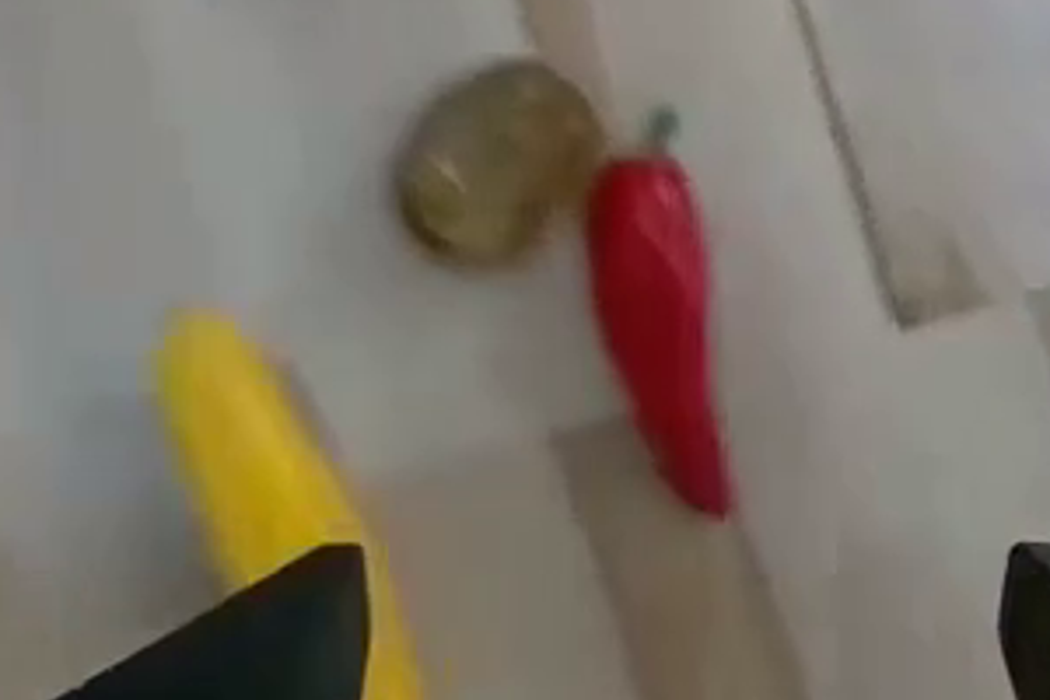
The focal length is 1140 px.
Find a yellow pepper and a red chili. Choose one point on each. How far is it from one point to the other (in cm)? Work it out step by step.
Yellow pepper: pixel (281, 523), depth ≈ 14.5 cm
Red chili: pixel (659, 316), depth ≈ 16.0 cm
Gap across the image ≈ 5.6 cm
Depth gap = 16.0 - 14.5 = 1.5 cm
Straight-line distance = √(gap across the image² + depth gap²) = √(5.6² + 1.5²) = 5.8 cm
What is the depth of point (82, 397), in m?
0.155
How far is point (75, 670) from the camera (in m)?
0.151
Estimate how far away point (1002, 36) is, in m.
0.191
